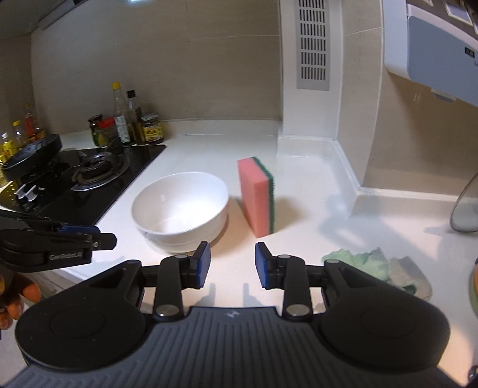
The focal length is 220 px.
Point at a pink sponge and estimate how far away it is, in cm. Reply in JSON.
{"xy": [257, 195], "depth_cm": 30.0}
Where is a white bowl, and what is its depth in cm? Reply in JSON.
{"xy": [181, 206], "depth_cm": 39.4}
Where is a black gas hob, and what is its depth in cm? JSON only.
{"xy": [90, 176], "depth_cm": 51.5}
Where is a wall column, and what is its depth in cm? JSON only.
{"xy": [312, 113], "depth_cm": 49.9}
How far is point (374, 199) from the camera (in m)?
0.333
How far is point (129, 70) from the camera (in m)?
0.635
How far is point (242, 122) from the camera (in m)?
0.683
